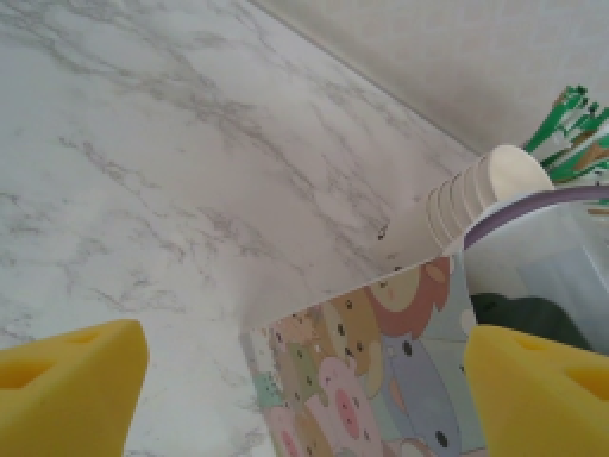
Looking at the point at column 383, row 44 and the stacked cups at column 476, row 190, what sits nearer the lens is the stacked cups at column 476, row 190.
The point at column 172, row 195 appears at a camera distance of 37.3 cm.
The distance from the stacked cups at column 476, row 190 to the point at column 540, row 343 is 26.8 cm.
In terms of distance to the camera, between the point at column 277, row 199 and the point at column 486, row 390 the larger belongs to the point at column 277, row 199.
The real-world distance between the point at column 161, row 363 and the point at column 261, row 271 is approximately 12.8 cm.
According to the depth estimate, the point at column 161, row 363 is 31.6 cm from the camera.
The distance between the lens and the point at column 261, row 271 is 38.9 cm.
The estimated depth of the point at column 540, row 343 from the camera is 7.9 cm.
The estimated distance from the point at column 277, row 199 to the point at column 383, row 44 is 31.9 cm.
